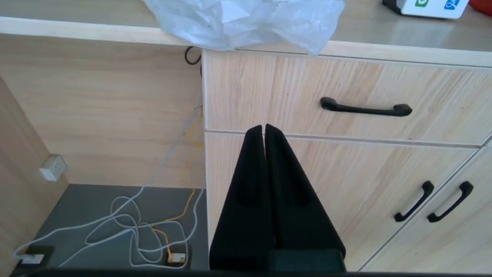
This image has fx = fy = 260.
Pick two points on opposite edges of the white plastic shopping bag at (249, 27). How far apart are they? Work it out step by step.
True size ≈ 17.8 cm
Opposite edges: (160, 27), (335, 27)
Size in the image = 335 − 160 = 175 px
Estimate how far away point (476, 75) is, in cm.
33.4
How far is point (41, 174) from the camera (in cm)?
102.5
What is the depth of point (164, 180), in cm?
118.5
